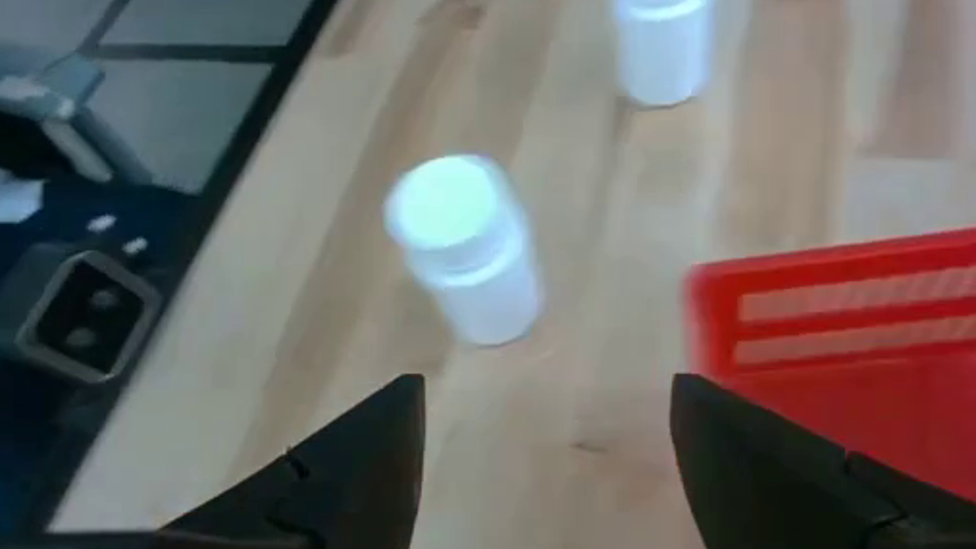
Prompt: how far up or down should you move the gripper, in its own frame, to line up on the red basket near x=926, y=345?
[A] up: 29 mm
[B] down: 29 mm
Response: [B] down: 29 mm

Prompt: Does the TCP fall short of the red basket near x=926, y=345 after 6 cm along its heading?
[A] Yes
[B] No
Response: [A] Yes

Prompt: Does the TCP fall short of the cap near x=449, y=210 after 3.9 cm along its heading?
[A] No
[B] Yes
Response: [B] Yes

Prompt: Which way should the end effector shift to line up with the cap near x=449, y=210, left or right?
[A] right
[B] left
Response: [B] left

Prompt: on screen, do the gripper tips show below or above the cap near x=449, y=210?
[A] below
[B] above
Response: [A] below

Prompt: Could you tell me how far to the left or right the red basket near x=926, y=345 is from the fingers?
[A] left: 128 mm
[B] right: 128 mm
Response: [B] right: 128 mm

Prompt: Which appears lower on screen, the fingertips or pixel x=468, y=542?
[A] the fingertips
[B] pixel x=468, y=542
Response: [B] pixel x=468, y=542

